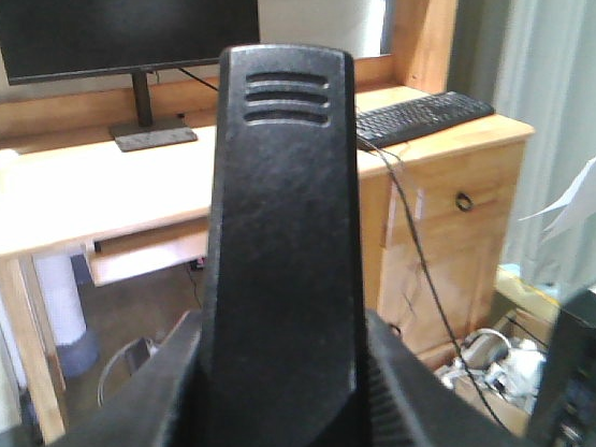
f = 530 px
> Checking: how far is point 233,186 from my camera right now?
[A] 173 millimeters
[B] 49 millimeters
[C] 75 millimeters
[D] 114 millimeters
D
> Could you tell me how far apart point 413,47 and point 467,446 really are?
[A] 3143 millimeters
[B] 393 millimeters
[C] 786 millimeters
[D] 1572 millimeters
D
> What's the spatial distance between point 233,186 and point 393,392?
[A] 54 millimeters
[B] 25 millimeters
A
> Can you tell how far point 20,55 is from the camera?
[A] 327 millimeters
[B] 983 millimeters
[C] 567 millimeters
B
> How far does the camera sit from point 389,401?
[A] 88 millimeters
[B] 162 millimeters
A
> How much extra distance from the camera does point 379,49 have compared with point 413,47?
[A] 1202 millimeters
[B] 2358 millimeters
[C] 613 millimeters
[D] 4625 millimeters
C
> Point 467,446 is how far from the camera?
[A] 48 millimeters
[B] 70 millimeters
B
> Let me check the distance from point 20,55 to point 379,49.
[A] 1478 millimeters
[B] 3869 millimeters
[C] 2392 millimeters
A
